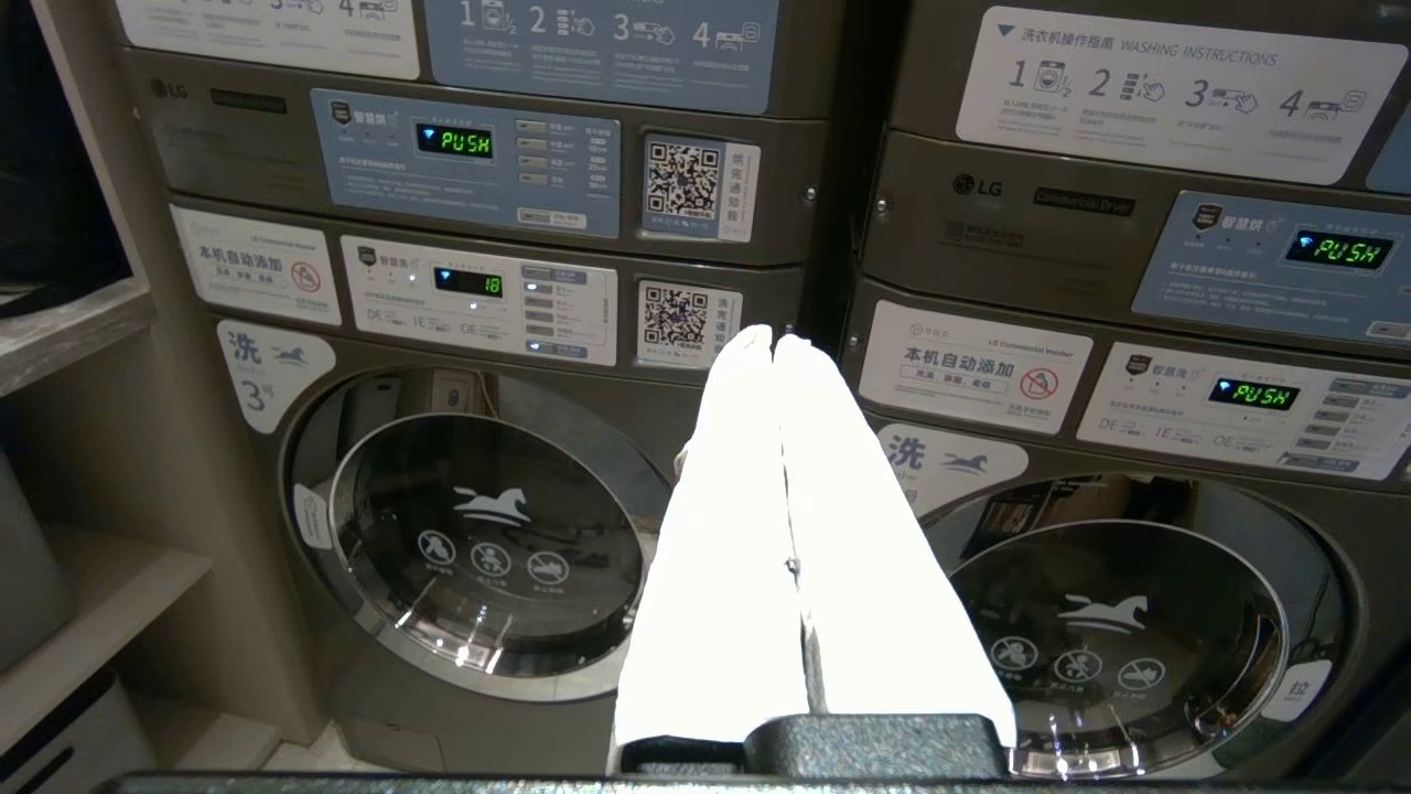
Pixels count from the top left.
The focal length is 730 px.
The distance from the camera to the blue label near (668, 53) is 0.581 meters.
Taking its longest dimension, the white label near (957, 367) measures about 0.190 meters.
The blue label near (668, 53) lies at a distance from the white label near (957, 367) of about 0.374 meters.
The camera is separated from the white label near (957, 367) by 0.680 meters.
